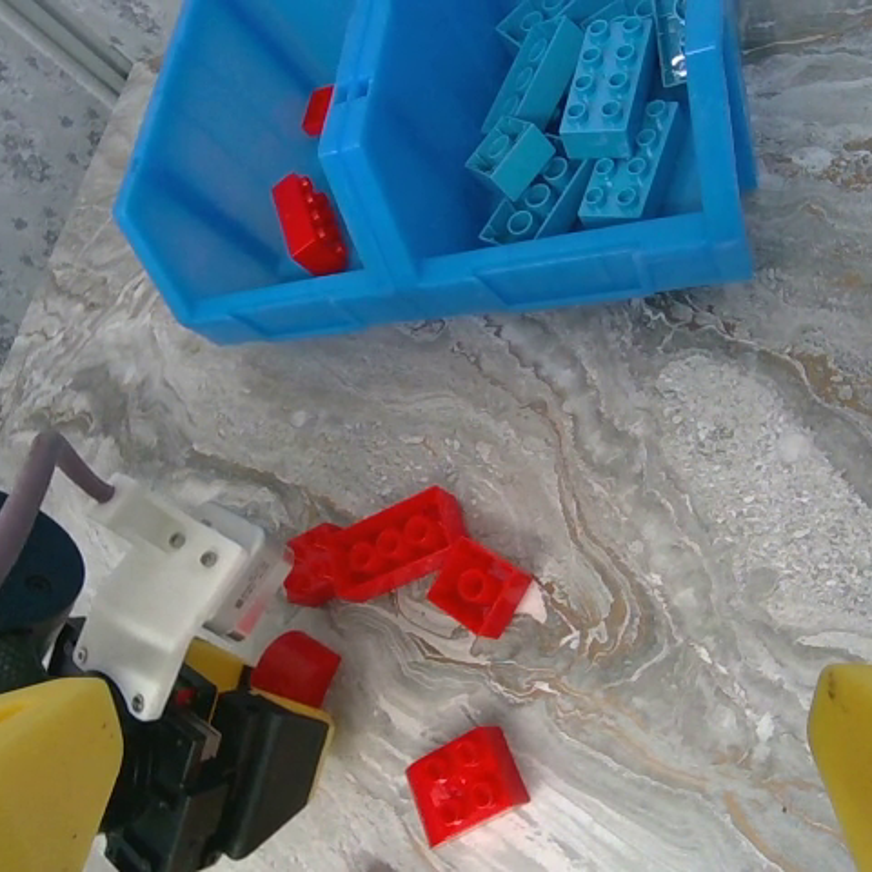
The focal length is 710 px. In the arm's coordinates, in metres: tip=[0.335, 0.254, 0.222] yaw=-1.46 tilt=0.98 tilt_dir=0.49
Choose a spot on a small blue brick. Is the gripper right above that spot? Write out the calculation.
Small blue brick: at (609, 86)
Going straight down, the gripper lands at: (737, 741)
Offset right in the image ≈ 0.003 m
Offset up in the image ≈ 0.269 m
Image right, in the arm's axes = (cos(yaw), sin(yaw)) = (cos(-1.46), sin(-1.46)) = (0.111, -0.994)
Image up, in the arm's axes = (-sin(yaw), cos(yaw)) = (0.994, 0.111)
Move = offset right × image right + offset up × image up = 0.003 × (0.111, -0.994) + 0.269 × (0.994, 0.111) = (0.268, 0.027) m
Goal = tip + move = (0.335, 0.254) + (0.268, 0.027) = (0.603, 0.281) m
Distance to move = √(0.268² + 0.027²) = 0.269 m
Lined up (within 0.02 m)? 0.269 ≥ 0.02, so no
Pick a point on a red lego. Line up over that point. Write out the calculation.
Red lego: at (467, 782)
Going straight down, the gripper lands at: (737, 741)
Offset right in the image ≈ -0.101 m
Offset up in the image ≈ -0.012 m
Image right, in the arm's axes = (cos(yaw), sin(yaw)) = (cos(-1.46), sin(-1.46)) = (0.111, -0.994)
Image up, in the arm's axes = (-sin(yaw), cos(yaw)) = (0.994, 0.111)
Move = offset right × image right + offset up × image up = -0.101 × (0.111, -0.994) + (-0.012) × (0.994, 0.111) = (-0.023, 0.099) m
Goal = tip + move = (0.335, 0.254) + (-0.023, 0.099) = (0.312, 0.353) m
Distance to move = √((-0.023)² + 0.099²) = 0.102 m
Already lined up (within 0.02 m)? 0.102 ≥ 0.02, so no
